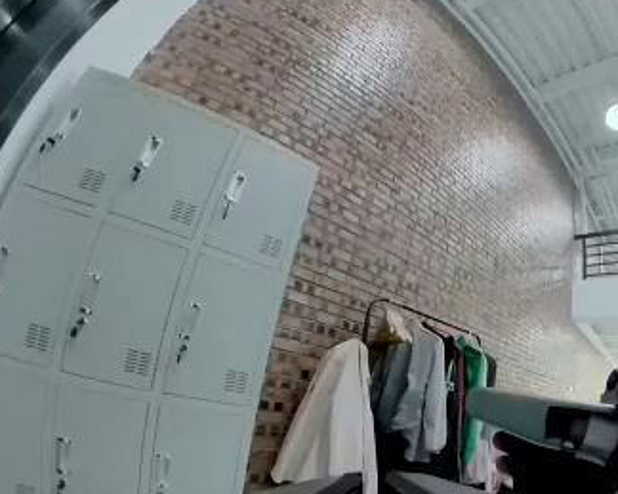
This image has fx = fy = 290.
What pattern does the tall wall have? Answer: Brown brickwork with scattered darker bricks
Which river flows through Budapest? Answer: The Danube flows through Budapest.
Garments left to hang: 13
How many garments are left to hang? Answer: There are 13 garments left to hang.
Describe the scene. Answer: A tilted view shows a block of pale grey-green metal lockers, some with keys hanging from them, against a tall brick wall. Beside them is a rack of hanging clothes in white, grey, black and green. A pale ceiling with a bright light is at the upper right, and a pale green and dark object juts in at the lower right.
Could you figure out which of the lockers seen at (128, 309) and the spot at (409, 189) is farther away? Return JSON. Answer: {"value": "spot at (409, 189)"}
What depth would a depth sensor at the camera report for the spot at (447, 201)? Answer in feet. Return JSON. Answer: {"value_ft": 7.0}
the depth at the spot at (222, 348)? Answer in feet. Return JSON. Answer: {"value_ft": 2.7}
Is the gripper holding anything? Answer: Nothing clearly visible in its grip
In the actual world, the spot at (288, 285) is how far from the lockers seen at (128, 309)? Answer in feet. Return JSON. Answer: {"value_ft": 2.6}
